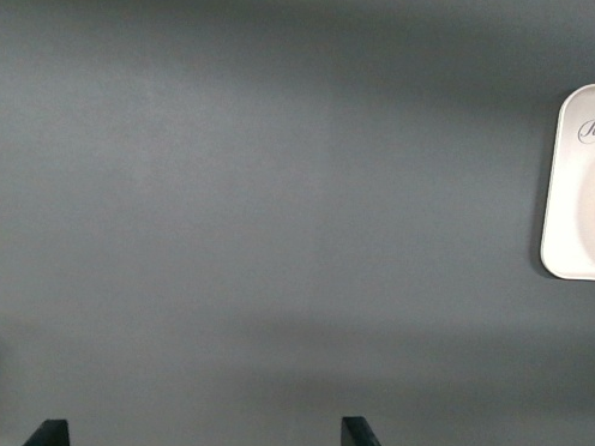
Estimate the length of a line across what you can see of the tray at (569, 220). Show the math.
Physical size ~ 21.7 cm
Edge pixels: (578, 89), (578, 279)
Size in pixels = 279 - 89 = 190 px
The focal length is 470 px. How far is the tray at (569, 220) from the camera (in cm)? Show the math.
Depth = focal length * physical size / size in pixels = 470 * 21.7 / 190 = 53.7 cm
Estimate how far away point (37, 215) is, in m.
0.553
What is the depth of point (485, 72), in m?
0.521
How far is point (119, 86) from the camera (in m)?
0.530
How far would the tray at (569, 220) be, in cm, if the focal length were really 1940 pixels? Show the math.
Depth = focal length * physical size / size in pixels = 1940 * 21.7 / 190 = 221.6 cm
